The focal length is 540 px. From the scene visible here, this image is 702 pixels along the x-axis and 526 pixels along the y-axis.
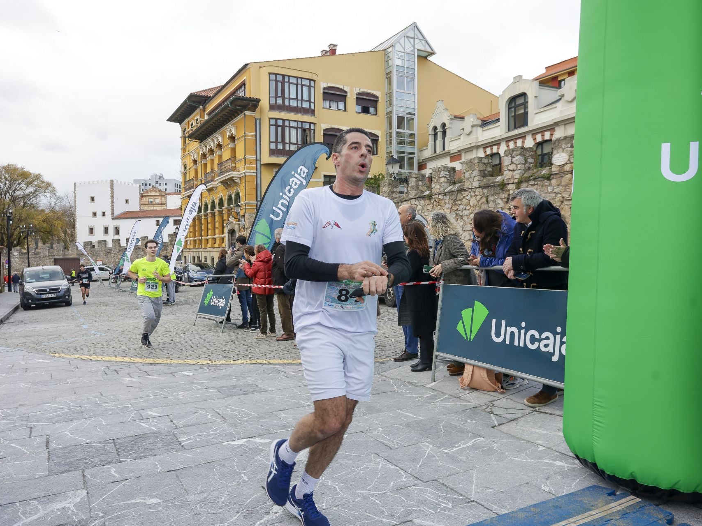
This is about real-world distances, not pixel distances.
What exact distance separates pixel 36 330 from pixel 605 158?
44.7 feet

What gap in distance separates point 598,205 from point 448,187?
15.2 m

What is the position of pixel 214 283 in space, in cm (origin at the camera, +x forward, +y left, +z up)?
(1252, 315, -48)

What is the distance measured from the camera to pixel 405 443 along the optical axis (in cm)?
391

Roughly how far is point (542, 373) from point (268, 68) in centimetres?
3650

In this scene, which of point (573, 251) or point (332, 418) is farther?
point (573, 251)

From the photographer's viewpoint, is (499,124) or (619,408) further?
(499,124)

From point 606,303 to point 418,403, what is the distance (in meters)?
2.44

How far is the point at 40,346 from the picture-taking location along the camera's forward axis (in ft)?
32.8

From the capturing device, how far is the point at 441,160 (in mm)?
35865

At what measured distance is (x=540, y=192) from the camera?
14109 mm

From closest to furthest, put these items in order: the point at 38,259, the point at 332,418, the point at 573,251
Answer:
the point at 332,418 < the point at 573,251 < the point at 38,259

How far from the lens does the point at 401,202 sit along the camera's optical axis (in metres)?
20.8

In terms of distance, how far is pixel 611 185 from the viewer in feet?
9.59

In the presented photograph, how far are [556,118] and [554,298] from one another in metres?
23.4

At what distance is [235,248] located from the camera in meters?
13.9

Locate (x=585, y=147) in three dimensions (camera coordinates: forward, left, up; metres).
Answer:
(3.09, -1.32, 0.65)

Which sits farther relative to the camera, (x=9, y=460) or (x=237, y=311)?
(x=237, y=311)

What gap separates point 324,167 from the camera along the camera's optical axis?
3909 centimetres

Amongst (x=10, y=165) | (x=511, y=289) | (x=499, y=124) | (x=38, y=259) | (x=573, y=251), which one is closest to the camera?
(x=573, y=251)

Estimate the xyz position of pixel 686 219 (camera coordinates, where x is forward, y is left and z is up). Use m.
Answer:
(2.72, -1.65, 0.21)

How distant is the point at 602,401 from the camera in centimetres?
299

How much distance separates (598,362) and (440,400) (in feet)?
7.43
